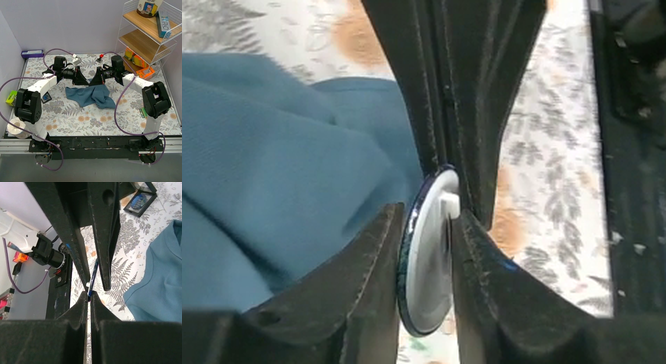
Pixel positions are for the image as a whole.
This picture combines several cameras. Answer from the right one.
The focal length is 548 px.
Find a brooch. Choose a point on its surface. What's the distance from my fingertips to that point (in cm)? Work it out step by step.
Where the fingertips would meet: pixel (425, 219), depth ≈ 14.9 cm
Brooch: pixel (429, 284), depth ≈ 13.0 cm
Forward = object depth − fingertip depth = 13.0 − 14.9 = -1.9 cm
Right of the fingertips ≈ 0.1 cm
Down from the fingertips ≈ 1.3 cm
Straight-line distance = √(forward² + right² + down²) = √((-1.9)² + 0.1² + 1.3²) = 2.3 cm
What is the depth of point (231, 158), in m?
0.259
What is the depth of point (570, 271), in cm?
41.7
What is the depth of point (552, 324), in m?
0.073
